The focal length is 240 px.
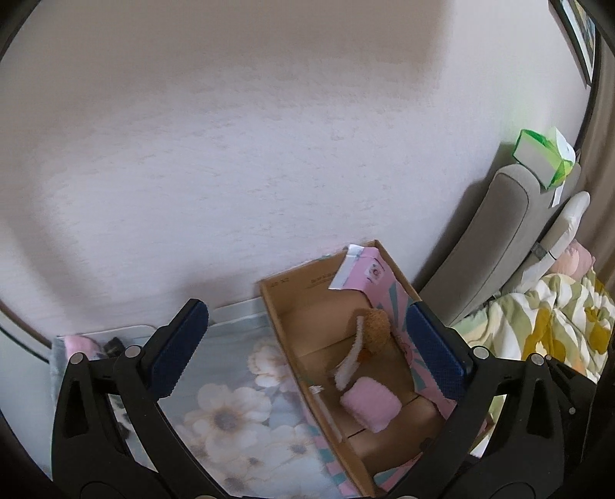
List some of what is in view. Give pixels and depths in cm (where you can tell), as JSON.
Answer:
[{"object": "floral cloth", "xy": [223, 414], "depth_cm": 24.2}, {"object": "open cardboard box", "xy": [277, 307]}, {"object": "patterned blanket", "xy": [554, 329]}]

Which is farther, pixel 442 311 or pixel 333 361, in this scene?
pixel 442 311

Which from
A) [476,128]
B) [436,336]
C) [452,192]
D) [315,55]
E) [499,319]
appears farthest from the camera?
[499,319]

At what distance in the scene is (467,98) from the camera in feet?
0.66

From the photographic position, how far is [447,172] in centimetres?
28.8

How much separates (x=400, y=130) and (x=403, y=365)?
12.68 inches

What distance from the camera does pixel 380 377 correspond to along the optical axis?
11.75 inches

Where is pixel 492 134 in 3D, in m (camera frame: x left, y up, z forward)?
(-0.299, 0.182, 0.259)

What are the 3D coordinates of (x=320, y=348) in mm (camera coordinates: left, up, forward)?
(-21, -148, 323)

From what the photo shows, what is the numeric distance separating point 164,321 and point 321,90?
346mm

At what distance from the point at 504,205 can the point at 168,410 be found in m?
0.60

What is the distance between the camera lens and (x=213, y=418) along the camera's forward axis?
23.5 centimetres

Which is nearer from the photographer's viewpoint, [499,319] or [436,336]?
[436,336]

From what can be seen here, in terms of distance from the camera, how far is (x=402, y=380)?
0.963ft

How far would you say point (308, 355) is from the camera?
1.038 feet

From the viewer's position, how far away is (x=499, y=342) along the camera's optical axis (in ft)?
1.42

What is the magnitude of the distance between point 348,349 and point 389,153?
273mm

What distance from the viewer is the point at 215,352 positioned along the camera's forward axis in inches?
11.89
